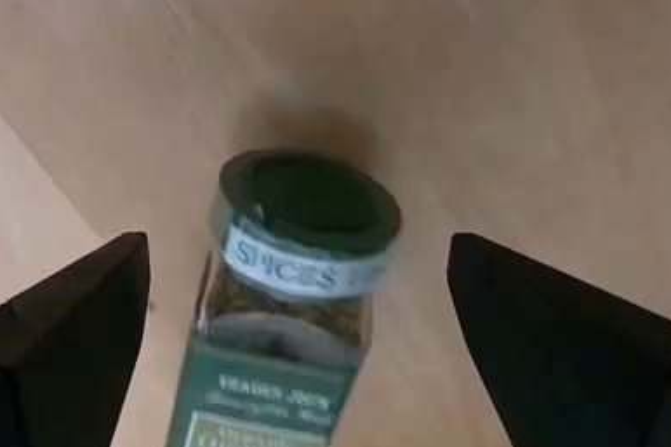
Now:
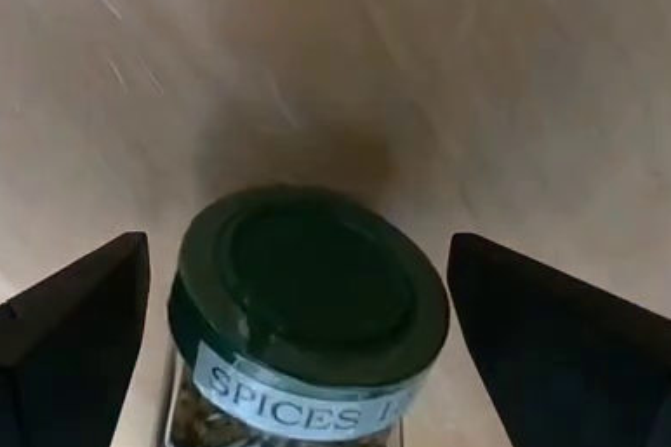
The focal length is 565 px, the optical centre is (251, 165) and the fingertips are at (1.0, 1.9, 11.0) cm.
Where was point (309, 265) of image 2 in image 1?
[305, 193]
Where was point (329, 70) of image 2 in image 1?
[325, 69]
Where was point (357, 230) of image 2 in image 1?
[340, 177]
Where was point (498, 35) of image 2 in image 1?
[440, 46]
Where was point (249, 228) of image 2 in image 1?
[264, 168]
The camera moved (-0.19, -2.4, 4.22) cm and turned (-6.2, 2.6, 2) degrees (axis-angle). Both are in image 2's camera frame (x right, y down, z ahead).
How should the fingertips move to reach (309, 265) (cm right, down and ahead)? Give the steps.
In image 1: (305, 193)
Lens distortion: small
Corrected for the turn = (305, 193) rotated by (6.2, -2.6, -2) degrees = (279, 130)
Parallax in y = 130 − 265 = -135 px
Pixels from centre = 130 − 165 = -35 px
Depth = (focal length × move down − pixels from centre × move ahead) ÷ parallax = (565 × (-2.4) − (-35) × 4.22) ÷ (-135) = (-1356 − (-147.7)) ÷ (-135) = -1208.3 ÷ (-135) = 9.0 cm
Right of the camera = (x − centre x) × depth ÷ focal length = (309 − 251) × 9.0 ÷ 565 = 0.9 cm
Down from the camera = (y − centre y) × depth ÷ focal length = (265 − 165) × 9.0 ÷ 565 = 1.6 cm
From the fingertips = (right, down, depth) − fingertips = (0.9, 1.6, 9.0) − (1.0, 1.9, 11.0) = (-0.1, -0.3, -2.0) cm
Between the fingers? yes
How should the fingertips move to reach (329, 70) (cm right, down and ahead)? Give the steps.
In image 1: (325, 69)
Lens distortion: small
Corrected for the turn = (325, 69) rotated by (6.2, -2.6, -2) degrees = (296, 3)
Parallax in y = 3 − 70 = -67 px
Pixels from centre = 3 − 165 = -162 px
Depth = (focal length × move down − pixels from centre × move ahead) ÷ parallax = (565 × (-2.4) − (-162) × 4.22) ÷ (-67) = (-1356 − (-683.64)) ÷ (-67) = -672.36 ÷ (-67) = 10.0 cm
Right of the camera = (x − centre x) × depth ÷ focal length = (329 − 251) × 10.0 ÷ 565 = 1.4 cm
Down from the camera = (y − centre y) × depth ÷ focal length = (70 − 165) × 10.0 ÷ 565 = -1.7 cm
From the fingertips = (right, down, depth) − fingertips = (1.4, -1.7, 10.0) − (1.0, 1.9, 11.0) = (0.4, -3.6, -1.0) cm
Between the fingers? no
